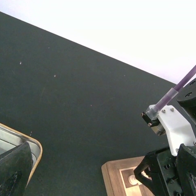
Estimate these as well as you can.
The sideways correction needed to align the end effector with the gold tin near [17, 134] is 13 cm to the left.
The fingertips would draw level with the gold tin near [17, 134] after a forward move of 12 cm.
